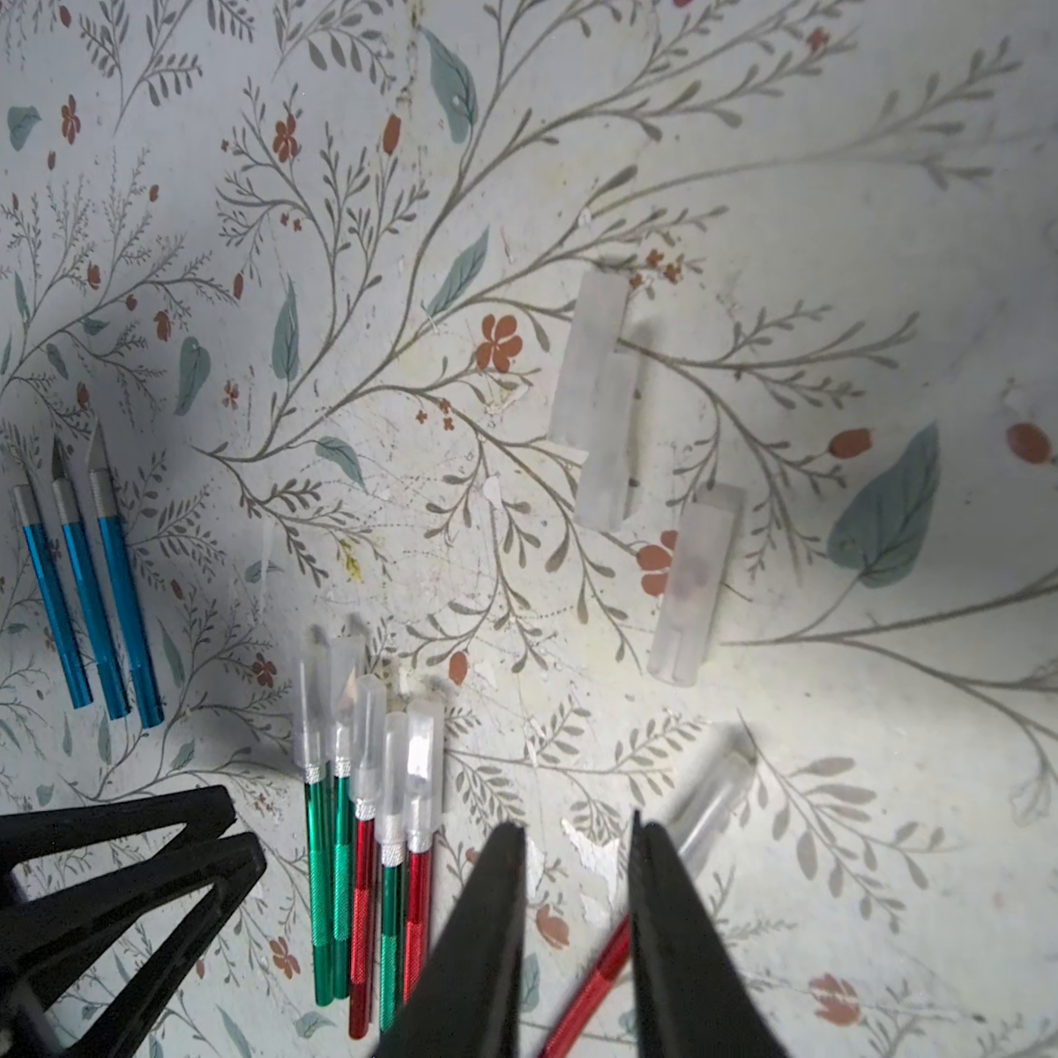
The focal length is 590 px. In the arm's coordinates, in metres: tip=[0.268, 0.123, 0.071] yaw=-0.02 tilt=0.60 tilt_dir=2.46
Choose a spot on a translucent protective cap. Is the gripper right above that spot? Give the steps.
Translucent protective cap: pixel (425, 758)
Where the gripper would land: (704, 709)
Gap right in the image ≈ -0.085 m
Gap up in the image ≈ -0.030 m
Image right, in the arm's axes = (cos(yaw), sin(yaw)) = (cos(-0.02), sin(-0.02)) = (1.000, -0.020)
Image up, in the arm's axes = (-sin(yaw), cos(yaw)) = (0.020, 1.000)
Move = gap right × image right + gap up × image up = -0.085 × (1.000, -0.020) + (-0.030) × (0.020, 1.000) = (-0.086, -0.028) m
Target = tip + move = (0.268, 0.123) + (-0.086, -0.028) = (0.182, 0.095) m
Distance to move = √((-0.086)² + (-0.028)²) = 0.090 m
Lined up (within 0.02 m)? 0.090 ≥ 0.02, so no
